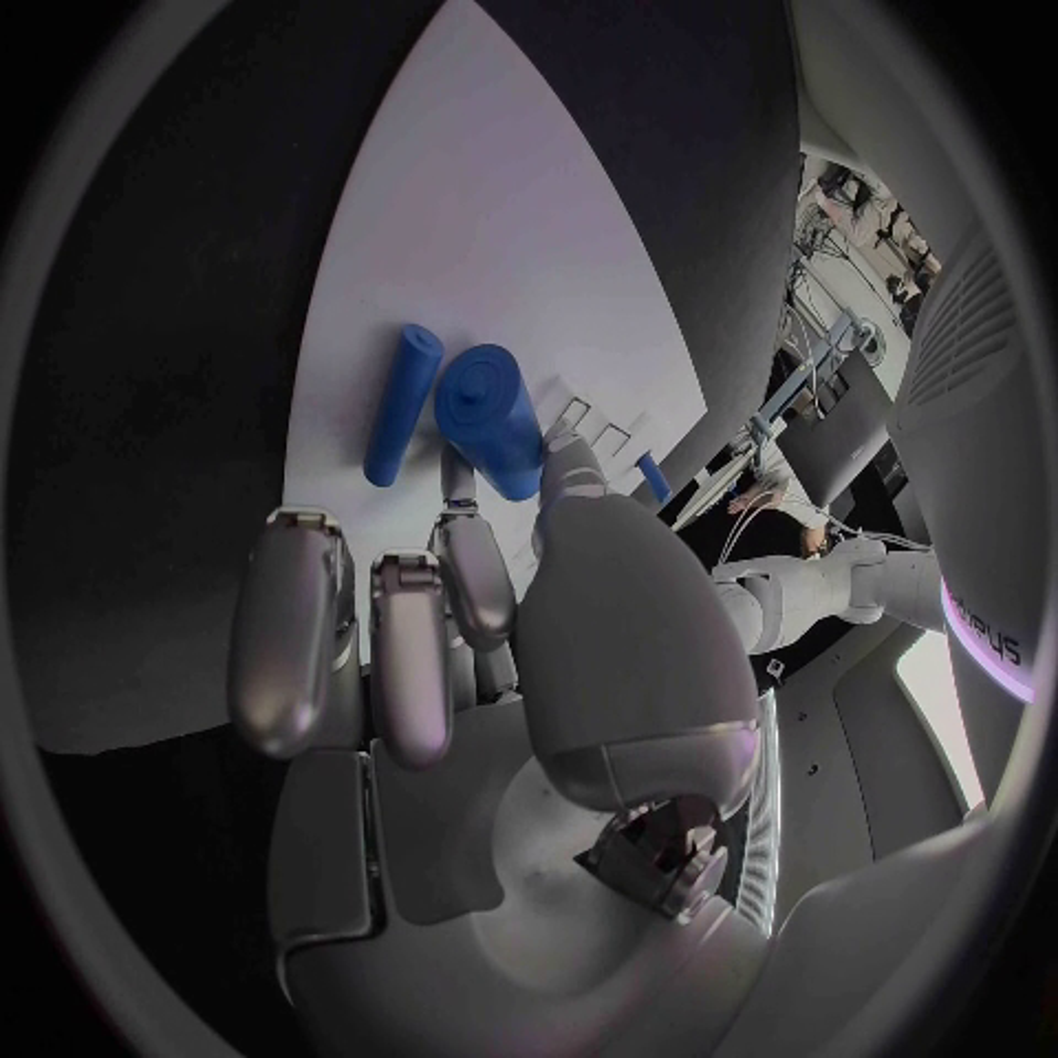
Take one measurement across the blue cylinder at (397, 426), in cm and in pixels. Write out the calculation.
Actual size ≈ 5.2 cm
Edges: (379, 486), (426, 330)
Size in pixels = √((426 − 379)² + (486 − 330)²) = 163 px
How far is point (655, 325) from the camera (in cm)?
14.8
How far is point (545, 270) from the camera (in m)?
0.093
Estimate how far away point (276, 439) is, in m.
0.085
